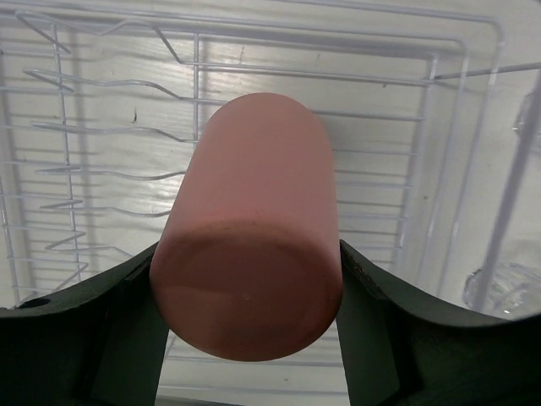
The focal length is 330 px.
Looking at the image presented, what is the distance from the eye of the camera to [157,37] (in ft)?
0.893

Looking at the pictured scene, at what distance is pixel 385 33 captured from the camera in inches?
10.78

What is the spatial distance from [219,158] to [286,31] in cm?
20.4

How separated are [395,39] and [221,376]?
38.5 centimetres

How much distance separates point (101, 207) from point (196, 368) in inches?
8.11

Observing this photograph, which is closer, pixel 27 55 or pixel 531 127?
pixel 531 127

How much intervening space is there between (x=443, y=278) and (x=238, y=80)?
0.930ft

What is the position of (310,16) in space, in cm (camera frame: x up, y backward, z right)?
(15.5, -26.9, 3.4)

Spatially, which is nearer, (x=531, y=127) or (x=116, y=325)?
(x=116, y=325)

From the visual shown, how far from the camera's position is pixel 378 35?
0.899ft

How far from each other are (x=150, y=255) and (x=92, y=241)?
247 millimetres

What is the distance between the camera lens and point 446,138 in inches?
11.83

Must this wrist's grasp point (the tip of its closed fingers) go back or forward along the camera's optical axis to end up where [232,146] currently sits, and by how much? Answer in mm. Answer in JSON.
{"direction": "back", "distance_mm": 27}

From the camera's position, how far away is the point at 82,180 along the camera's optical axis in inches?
12.05

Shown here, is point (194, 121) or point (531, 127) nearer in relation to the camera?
point (531, 127)

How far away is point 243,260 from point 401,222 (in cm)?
26.7

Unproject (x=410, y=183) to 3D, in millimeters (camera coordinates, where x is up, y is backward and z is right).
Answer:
(21, -312, 134)

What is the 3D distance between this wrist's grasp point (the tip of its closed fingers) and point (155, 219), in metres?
0.198

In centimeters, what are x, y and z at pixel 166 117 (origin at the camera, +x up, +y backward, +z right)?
(7.7, -29.1, -9.1)

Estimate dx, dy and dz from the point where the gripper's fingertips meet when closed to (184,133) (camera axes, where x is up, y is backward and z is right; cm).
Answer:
(8.2, -14.6, -7.0)

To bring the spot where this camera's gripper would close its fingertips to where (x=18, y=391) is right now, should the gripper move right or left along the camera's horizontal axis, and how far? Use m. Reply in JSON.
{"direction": "left", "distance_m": 0.038}

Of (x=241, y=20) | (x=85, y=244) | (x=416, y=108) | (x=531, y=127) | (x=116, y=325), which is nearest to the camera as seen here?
(x=116, y=325)

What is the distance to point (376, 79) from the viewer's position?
28.4cm

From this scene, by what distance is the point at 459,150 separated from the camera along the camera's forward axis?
30.4cm

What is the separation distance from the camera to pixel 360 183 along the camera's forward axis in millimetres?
312

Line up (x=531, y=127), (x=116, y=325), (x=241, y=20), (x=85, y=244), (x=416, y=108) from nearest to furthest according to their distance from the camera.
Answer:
(x=116, y=325), (x=531, y=127), (x=241, y=20), (x=416, y=108), (x=85, y=244)

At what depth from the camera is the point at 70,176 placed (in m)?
0.305
